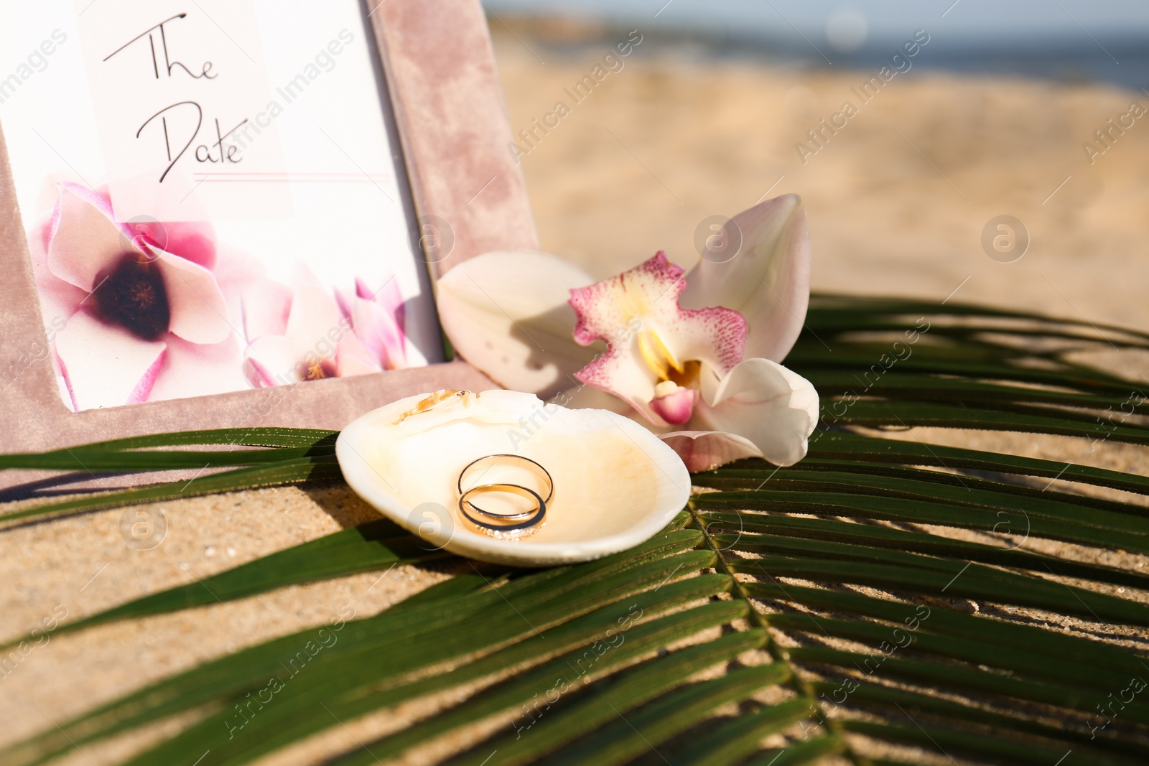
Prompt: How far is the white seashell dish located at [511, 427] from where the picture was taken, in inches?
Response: ~9.1 inches

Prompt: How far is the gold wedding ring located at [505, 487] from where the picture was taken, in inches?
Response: ~8.6 inches

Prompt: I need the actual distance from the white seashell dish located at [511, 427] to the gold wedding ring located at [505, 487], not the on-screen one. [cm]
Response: ~1.8 centimetres

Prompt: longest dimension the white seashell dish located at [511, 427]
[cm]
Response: ~7.7 centimetres

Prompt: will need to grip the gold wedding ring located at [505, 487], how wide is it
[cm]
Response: ~2.0 centimetres

